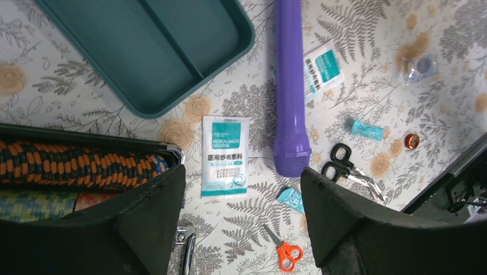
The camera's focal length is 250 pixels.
What's the overall length of the flat white-and-teal gauze sachet? No need to be exact. Say it as you would aloud. four inches
Looking at the flat white-and-teal gauze sachet, how wide is it? No need to be exact. Say it as you would aloud. two inches
What's farther from the viewpoint: the flowered tablecloth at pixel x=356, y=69 or the purple plastic torch-shaped cylinder? the flowered tablecloth
In this picture, how far from the camera is the flat white-and-teal gauze sachet? No need to be exact. Say it as you would aloud. twelve inches
